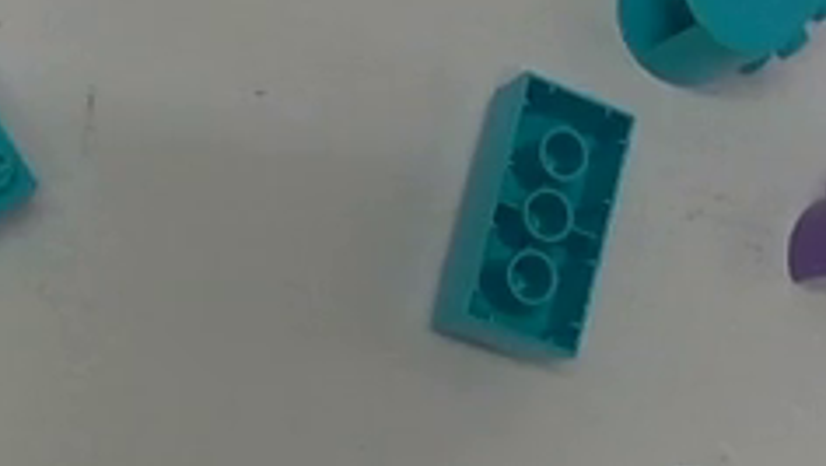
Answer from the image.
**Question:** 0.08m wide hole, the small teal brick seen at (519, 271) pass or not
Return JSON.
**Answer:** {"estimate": true}

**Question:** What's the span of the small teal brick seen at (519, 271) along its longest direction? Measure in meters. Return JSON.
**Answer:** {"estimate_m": 0.065}

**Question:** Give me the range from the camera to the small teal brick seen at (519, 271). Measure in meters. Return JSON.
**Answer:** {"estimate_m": 0.331}

